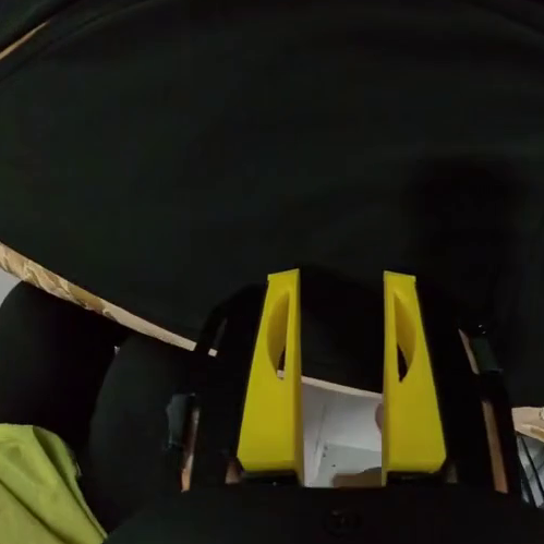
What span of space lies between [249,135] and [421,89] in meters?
0.129

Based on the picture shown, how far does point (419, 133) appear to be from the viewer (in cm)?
18.0

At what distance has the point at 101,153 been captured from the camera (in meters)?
0.275

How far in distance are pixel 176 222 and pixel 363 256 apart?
163 mm

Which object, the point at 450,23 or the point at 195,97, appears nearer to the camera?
the point at 450,23

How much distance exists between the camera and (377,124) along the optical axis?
0.188 meters

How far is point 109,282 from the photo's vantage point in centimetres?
31.5

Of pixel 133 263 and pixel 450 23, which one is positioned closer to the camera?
pixel 450 23

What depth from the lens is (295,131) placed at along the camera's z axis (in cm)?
20.9

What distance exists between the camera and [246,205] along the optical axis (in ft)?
0.782

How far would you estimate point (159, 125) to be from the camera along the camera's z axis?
0.804 feet

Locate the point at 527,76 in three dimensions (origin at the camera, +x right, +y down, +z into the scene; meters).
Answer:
(0.170, -0.145, 0.138)

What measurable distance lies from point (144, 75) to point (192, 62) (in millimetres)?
52

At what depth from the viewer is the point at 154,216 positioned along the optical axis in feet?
0.890

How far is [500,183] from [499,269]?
64mm

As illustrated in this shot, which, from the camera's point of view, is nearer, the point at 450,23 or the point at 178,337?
the point at 450,23

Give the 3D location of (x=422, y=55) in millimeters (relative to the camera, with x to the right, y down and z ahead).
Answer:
(95, -154, 163)

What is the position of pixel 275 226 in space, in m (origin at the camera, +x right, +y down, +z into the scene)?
(0.002, -0.035, 0.235)

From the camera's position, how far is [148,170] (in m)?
0.260

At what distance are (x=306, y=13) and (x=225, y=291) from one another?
23.3 centimetres

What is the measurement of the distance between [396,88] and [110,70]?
264mm
